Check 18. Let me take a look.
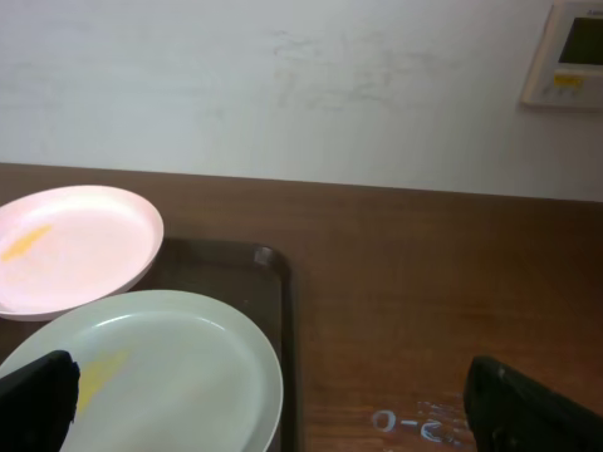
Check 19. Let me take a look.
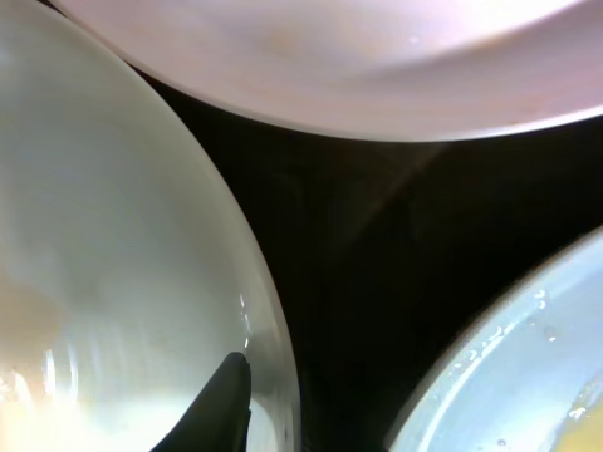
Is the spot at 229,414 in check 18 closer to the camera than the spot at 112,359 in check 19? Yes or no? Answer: no
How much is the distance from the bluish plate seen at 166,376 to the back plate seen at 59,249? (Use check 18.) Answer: about 20.2 cm
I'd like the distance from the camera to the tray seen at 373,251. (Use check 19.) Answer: about 9.4 cm
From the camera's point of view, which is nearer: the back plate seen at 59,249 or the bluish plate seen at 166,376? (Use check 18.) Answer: the bluish plate
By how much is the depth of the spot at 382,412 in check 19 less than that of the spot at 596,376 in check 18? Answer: 24.1 cm
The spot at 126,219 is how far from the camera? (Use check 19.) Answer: about 9.7 cm
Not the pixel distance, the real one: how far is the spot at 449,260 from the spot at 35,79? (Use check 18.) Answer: about 59.1 cm
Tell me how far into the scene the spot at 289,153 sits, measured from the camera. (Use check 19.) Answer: about 9.3 cm
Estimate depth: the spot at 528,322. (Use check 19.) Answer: about 8.5 cm
